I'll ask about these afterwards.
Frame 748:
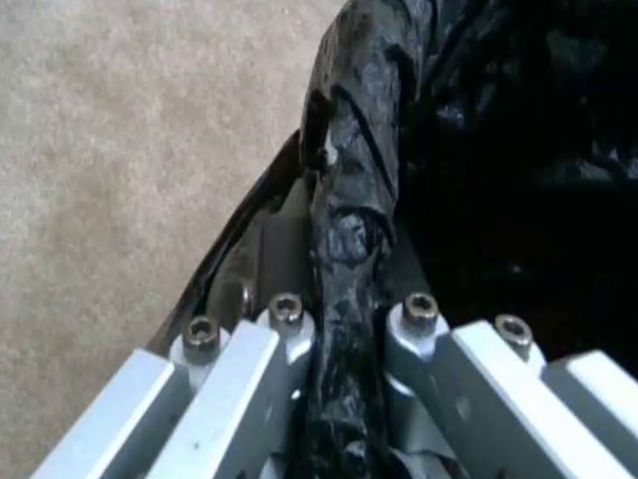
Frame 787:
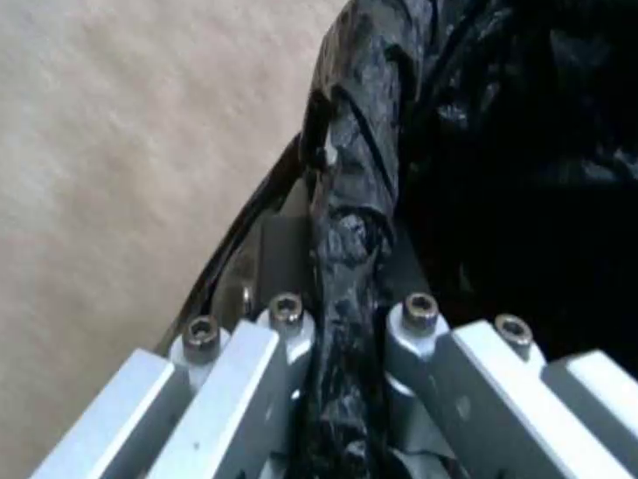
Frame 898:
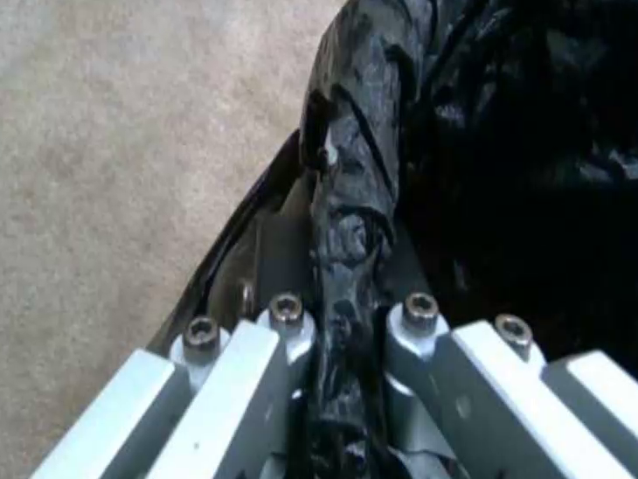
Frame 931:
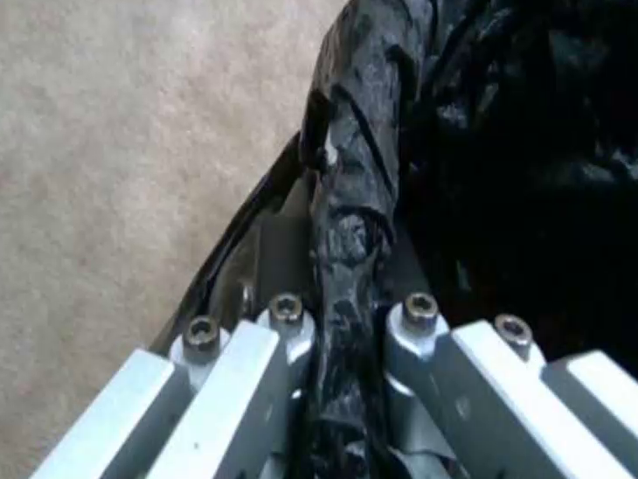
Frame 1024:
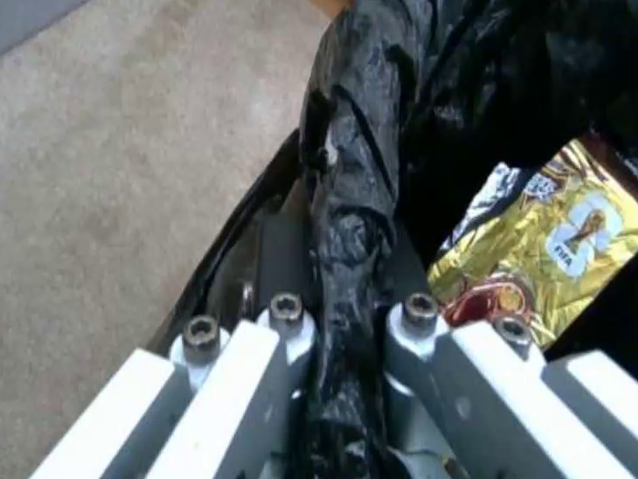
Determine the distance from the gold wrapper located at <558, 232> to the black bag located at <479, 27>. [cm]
approx. 9.5 cm
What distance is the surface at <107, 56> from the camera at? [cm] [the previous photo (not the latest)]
approx. 50.2 cm
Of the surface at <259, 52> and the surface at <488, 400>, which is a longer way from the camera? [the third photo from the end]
the surface at <259, 52>
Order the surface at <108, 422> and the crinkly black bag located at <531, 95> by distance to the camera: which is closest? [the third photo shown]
the surface at <108, 422>
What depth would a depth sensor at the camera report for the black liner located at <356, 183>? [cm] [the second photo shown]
approx. 10.3 cm
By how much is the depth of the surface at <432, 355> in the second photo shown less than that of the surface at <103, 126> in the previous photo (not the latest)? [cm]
37.4 cm
